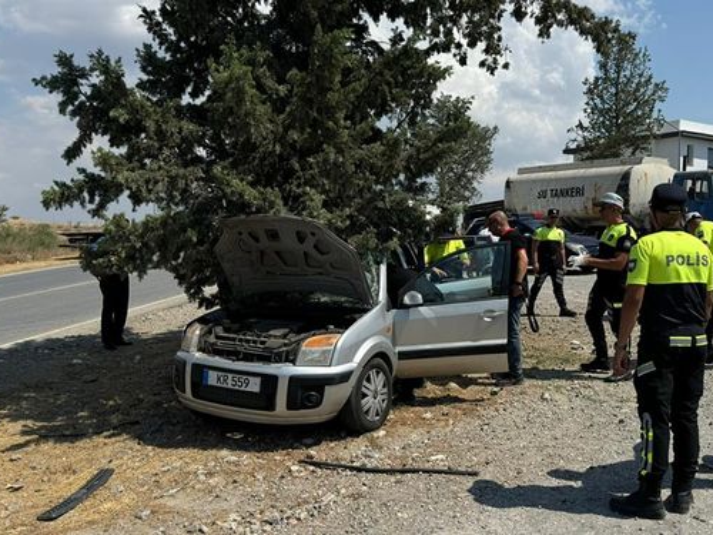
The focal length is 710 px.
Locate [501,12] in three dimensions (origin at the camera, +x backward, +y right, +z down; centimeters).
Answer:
(-944, 194, -342)

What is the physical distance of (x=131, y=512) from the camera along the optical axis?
4.55 m

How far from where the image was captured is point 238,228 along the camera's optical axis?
20.6 feet

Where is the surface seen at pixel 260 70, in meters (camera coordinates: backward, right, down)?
(-6.54, -0.87, -1.79)

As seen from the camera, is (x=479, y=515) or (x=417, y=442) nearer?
(x=479, y=515)

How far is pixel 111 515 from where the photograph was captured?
454 centimetres

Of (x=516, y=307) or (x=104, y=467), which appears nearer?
(x=104, y=467)

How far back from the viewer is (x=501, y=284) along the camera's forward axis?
692 centimetres

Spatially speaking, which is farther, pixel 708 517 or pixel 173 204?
pixel 173 204

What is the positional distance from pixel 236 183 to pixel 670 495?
409 cm

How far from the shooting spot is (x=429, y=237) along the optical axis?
23.2ft

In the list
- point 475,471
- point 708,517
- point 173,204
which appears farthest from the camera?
point 173,204

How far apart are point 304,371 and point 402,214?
206cm

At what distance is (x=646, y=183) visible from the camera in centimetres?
2441

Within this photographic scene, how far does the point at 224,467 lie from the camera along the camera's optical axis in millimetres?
5308

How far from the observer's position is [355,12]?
809 centimetres

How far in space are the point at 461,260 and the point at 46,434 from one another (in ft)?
13.5

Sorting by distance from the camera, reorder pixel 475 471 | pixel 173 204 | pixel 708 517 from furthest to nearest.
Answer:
pixel 173 204, pixel 475 471, pixel 708 517

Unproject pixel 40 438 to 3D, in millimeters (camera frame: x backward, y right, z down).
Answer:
(-6332, -2738, 1486)

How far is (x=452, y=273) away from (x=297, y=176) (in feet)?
5.74

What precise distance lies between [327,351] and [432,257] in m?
3.75

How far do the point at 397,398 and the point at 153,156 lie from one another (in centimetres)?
327

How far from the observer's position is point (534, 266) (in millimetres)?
8933
